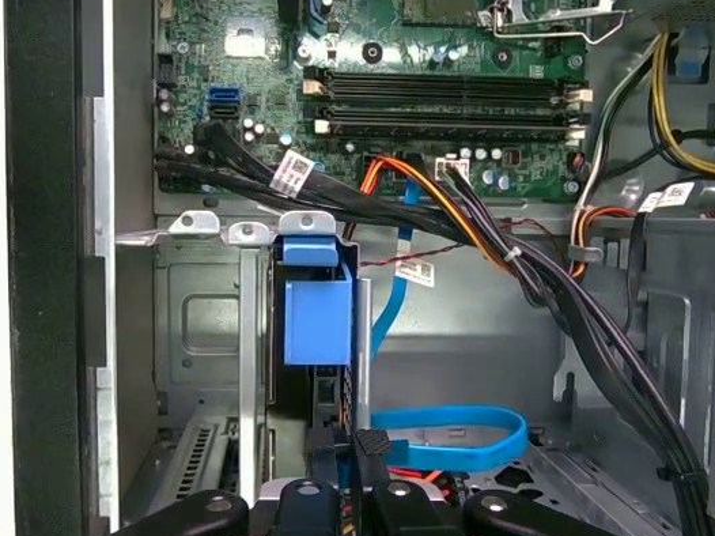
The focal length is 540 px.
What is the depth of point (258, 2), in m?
0.300
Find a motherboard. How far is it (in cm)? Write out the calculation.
Location: (332, 34)
Edge pixels: (155, 57), (583, 57)
Span in the image = 583 - 155 = 428 px
Real span ≈ 24.3 cm
Depth = focal length · real span / span in the image = 540 · 24.3 / 428 = 30.7 cm
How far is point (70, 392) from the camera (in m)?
0.149
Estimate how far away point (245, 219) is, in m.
0.315
